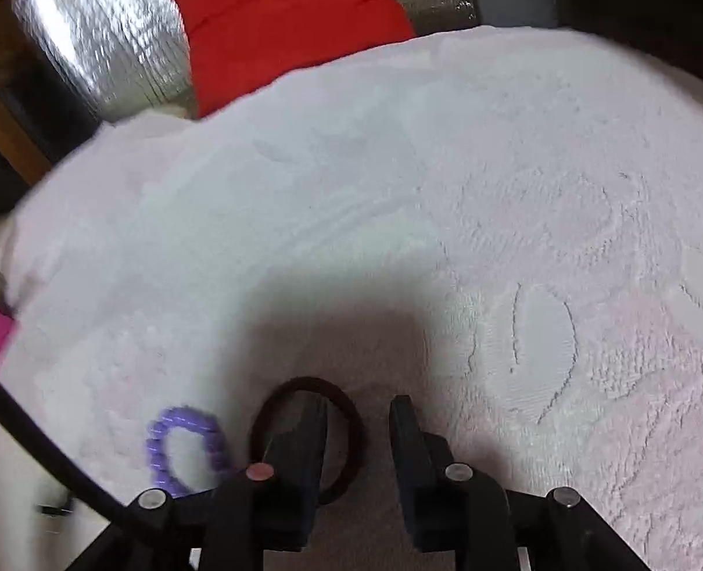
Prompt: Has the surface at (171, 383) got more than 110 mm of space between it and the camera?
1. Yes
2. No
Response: 1

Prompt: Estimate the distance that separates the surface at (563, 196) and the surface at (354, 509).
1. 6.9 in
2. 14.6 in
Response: 1

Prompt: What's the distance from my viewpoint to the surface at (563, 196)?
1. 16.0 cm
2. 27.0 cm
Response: 1

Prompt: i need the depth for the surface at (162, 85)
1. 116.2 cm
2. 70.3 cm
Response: 2

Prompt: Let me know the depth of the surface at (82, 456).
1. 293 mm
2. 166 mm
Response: 2

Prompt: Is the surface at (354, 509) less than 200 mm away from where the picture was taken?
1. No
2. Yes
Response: 2

